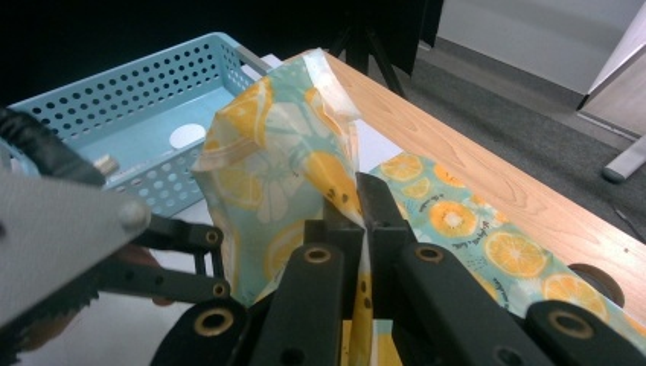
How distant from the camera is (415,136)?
451 millimetres

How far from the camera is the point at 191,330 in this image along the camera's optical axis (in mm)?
54

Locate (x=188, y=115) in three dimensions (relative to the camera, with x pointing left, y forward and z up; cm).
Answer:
(19.6, 48.4, 9.9)

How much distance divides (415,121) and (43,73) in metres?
0.81

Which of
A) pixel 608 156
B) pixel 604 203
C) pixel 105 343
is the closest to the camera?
pixel 105 343

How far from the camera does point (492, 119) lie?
1375 millimetres

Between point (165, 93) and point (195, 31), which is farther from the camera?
point (195, 31)

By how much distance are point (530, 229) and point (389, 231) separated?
1.121 ft

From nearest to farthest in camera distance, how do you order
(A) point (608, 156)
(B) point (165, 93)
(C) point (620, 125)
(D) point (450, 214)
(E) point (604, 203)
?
(D) point (450, 214) → (B) point (165, 93) → (E) point (604, 203) → (A) point (608, 156) → (C) point (620, 125)

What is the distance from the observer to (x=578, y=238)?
1.108ft

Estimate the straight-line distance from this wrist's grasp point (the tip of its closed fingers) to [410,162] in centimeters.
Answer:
29.8

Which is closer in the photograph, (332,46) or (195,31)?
(195,31)

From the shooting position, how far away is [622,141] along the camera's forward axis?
1252 millimetres

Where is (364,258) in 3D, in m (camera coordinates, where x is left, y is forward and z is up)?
(-0.010, 0.079, -0.018)

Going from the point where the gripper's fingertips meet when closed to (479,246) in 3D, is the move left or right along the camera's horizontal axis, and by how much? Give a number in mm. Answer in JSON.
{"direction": "right", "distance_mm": 143}

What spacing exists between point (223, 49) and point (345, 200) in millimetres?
457

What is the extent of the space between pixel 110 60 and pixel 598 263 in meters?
1.01

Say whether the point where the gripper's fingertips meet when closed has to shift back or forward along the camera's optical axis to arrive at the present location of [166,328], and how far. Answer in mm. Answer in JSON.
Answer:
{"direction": "forward", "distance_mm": 178}

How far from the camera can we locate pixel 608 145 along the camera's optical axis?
124.0cm

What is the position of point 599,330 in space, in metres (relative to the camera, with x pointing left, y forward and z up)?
(-0.045, 0.053, -0.024)

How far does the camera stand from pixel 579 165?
3.883 ft

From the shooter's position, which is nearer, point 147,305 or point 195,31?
point 147,305

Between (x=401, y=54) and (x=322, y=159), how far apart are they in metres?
1.37

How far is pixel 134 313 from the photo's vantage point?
0.984ft

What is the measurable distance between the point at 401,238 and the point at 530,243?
314 millimetres

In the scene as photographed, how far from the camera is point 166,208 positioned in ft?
1.16

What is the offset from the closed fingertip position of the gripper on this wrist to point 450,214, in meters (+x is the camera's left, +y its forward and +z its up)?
(-0.124, 0.232, -0.026)
